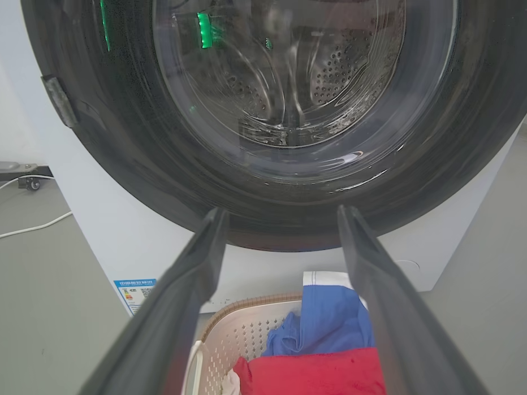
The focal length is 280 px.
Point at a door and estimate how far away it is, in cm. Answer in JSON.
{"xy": [473, 142], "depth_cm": 31.9}
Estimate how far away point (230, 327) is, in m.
0.41
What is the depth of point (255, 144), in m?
0.38
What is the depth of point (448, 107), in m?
0.31
